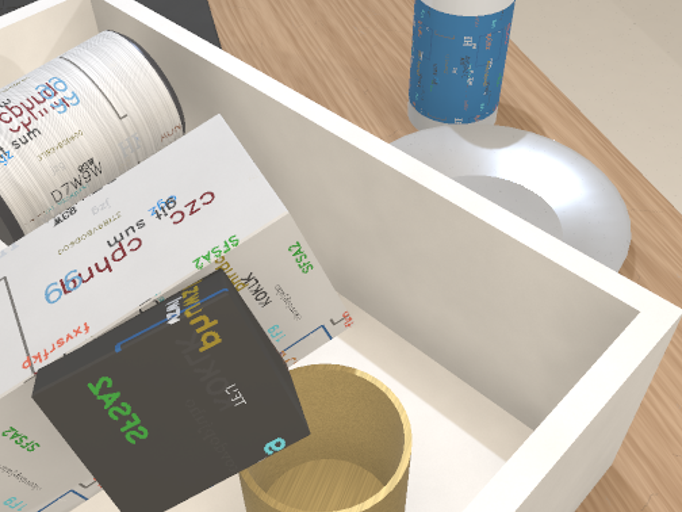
Input: I want the one farther from the camera, the box located at (71,301) or the can located at (58,133).
Output: It's the can.
Input: Quick one: the spot at pixel (543,317) or the spot at pixel (238,34), which is farther out from the camera?
Output: Farther: the spot at pixel (238,34)
Input: I need to know: is the spot at pixel (463,400) over 70cm from the camera? Write 1 for yes and 0 for no.
Output: 0
Input: Which of these is closer to the viewer: the spot at pixel (324,355) or the spot at pixel (99,239)?
Output: Looks like the spot at pixel (99,239).
Input: Pick the nearer of the spot at pixel (616,133) and the spot at pixel (283,346).
Output: The spot at pixel (283,346) is in front.
Input: If you measured straight from the can located at (58,133) to the spot at pixel (238,34) with a ruler, what would you get? Use centimeters. Roughly is fine.
Output: My estimate is 32cm.
